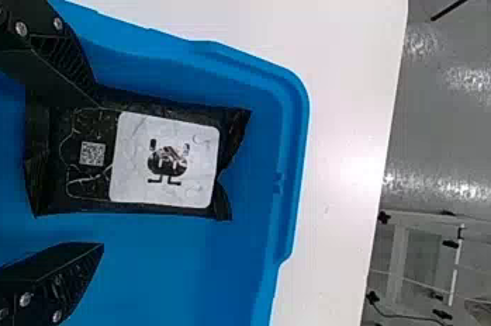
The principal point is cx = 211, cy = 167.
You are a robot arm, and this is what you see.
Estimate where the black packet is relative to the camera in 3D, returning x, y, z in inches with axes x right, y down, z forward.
(-3.3, -0.8, 7.1)
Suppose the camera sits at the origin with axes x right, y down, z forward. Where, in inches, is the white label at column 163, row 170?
(-1.2, 0.1, 7.8)
